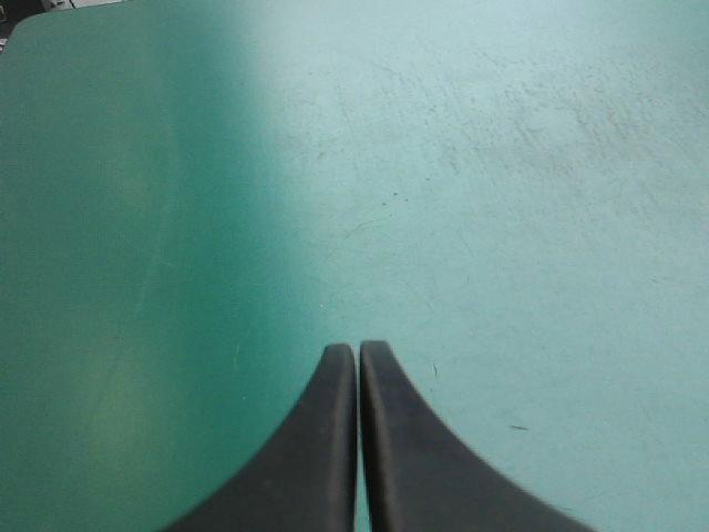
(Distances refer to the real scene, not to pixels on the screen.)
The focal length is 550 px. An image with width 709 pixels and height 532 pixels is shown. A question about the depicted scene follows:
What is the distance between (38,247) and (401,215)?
0.24 m

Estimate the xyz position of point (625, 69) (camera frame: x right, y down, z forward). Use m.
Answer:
(0.247, -0.153, 0.499)

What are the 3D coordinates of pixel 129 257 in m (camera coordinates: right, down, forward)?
(-0.145, 0.013, 0.361)

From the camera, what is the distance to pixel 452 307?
0.33 meters

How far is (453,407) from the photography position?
286mm

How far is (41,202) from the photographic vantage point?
1.315ft

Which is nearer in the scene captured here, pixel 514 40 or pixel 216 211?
pixel 216 211

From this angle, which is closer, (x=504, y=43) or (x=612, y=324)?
(x=612, y=324)

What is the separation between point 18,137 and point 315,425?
47.2cm

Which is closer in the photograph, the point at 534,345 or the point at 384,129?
the point at 534,345

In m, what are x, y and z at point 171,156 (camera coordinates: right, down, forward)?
(-0.141, -0.064, 0.433)

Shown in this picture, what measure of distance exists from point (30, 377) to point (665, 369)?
34.5 centimetres

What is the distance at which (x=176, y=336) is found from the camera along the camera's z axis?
31.9 centimetres

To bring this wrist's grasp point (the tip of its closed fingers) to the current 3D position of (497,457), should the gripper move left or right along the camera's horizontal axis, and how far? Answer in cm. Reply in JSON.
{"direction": "right", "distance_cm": 7.0}

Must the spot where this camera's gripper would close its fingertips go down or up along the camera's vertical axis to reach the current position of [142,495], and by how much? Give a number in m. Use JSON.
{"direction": "down", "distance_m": 0.089}

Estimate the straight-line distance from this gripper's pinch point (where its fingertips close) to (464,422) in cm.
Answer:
18.1

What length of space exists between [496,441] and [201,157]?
296 mm

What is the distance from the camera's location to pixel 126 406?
0.954 ft

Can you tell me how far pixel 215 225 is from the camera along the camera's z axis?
380mm

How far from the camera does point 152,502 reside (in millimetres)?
258

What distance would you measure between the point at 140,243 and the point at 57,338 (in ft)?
0.26

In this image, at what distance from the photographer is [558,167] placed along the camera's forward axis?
0.41 m

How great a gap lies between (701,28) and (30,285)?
2.058 feet

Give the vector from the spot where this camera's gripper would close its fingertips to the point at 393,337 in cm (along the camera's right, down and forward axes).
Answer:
(2.3, 2.5, 19.4)

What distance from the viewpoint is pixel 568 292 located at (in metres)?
0.33
